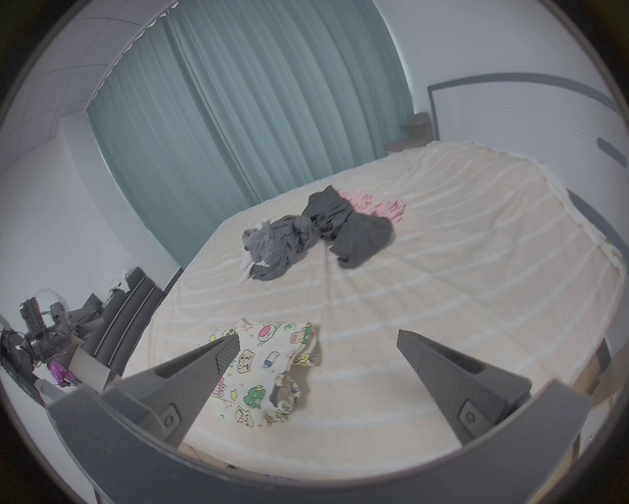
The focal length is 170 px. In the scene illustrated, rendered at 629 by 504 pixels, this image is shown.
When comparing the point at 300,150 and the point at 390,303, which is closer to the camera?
the point at 390,303

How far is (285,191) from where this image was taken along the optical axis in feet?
5.20

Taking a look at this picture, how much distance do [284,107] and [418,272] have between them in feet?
5.08

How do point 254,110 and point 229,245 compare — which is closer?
point 229,245

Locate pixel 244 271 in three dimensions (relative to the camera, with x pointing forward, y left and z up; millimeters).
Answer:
(614, 264, -71)

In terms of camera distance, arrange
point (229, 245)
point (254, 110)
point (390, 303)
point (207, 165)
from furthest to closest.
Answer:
point (207, 165), point (254, 110), point (229, 245), point (390, 303)

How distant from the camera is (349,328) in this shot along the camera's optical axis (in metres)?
0.31

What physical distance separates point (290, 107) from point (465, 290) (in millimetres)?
1613

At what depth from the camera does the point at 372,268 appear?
0.40 meters

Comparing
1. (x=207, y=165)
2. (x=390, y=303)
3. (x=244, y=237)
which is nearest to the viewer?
(x=390, y=303)

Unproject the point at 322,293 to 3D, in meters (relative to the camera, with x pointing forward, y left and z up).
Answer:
(0.409, -0.021, -0.100)

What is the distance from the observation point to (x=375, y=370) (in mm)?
236

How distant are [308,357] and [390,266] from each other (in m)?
0.27

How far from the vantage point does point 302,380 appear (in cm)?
26.7

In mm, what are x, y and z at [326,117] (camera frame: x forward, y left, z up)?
(1197, -104, 1128)

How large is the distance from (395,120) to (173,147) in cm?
217.2

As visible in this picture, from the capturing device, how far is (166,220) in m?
1.70

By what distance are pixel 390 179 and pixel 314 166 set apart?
89.6 centimetres

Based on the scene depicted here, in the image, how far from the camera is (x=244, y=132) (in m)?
1.23

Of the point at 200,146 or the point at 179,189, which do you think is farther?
the point at 179,189

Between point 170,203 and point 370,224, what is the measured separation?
2225 mm

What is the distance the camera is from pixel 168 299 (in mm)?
734

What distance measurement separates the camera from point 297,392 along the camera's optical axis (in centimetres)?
22.5
